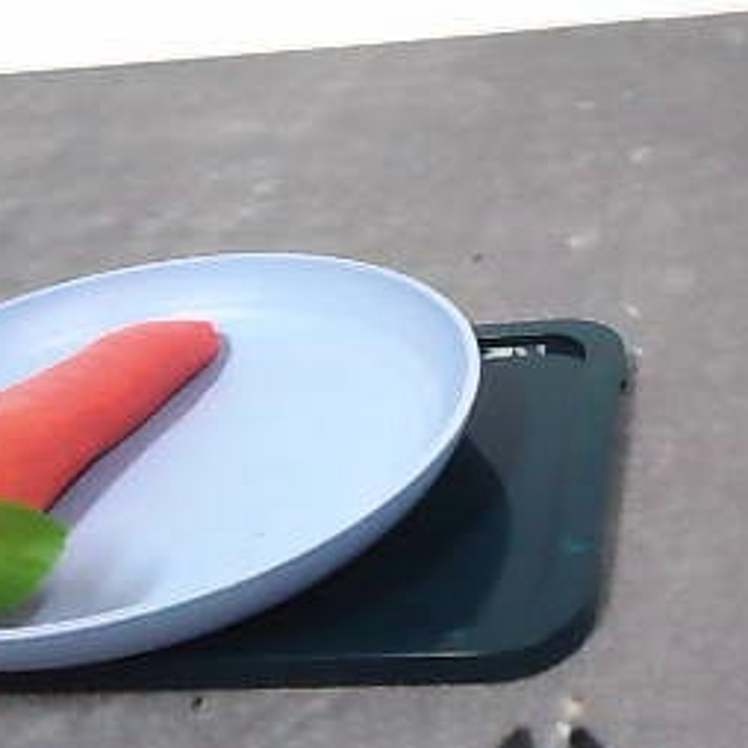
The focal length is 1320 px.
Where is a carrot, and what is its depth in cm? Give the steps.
Pixel: (16, 443)
Edges: (18, 383), (66, 488)
Apparent size = sqrt((66 - 18)^2 + (488 - 383)^2) = 115 px
Physical size ≈ 3.3 cm
Distance from the camera = focal length * physical size / apparent size = 1320 * 3.3 / 115 = 37.9 cm
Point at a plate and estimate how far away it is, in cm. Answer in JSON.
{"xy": [325, 419], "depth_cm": 39.6}
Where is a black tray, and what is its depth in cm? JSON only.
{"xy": [481, 590], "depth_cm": 33.1}
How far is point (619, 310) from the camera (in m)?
0.454
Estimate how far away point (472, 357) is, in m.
0.362
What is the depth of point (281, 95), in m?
0.698
